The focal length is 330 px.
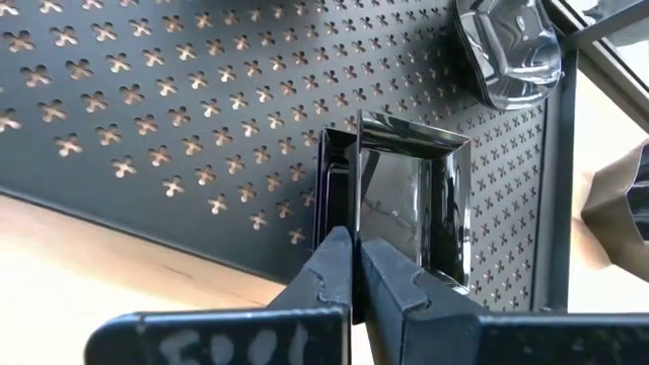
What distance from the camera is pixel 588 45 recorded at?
0.252 metres

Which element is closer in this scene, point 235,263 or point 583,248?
point 235,263

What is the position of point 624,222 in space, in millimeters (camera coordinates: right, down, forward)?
(190, 24, 208)

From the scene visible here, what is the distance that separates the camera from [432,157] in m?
0.136

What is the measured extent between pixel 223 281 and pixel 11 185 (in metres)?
0.067

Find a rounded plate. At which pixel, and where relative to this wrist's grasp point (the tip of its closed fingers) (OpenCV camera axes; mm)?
(508, 46), offset (87, -94, 64)

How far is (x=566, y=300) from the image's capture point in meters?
0.189

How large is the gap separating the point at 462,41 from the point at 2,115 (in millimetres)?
186

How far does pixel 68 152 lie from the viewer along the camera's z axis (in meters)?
0.099

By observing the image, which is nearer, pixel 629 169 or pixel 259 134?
pixel 259 134

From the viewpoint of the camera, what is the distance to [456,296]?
6.5 centimetres

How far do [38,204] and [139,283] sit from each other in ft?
0.120

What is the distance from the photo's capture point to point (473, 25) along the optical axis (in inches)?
6.53

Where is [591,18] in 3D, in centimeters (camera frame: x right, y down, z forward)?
(19.6, -12.4, 24.1)

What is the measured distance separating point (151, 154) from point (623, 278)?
32.7 centimetres

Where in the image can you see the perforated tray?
(152,132)

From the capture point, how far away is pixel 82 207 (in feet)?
0.323

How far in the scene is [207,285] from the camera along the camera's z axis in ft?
0.368
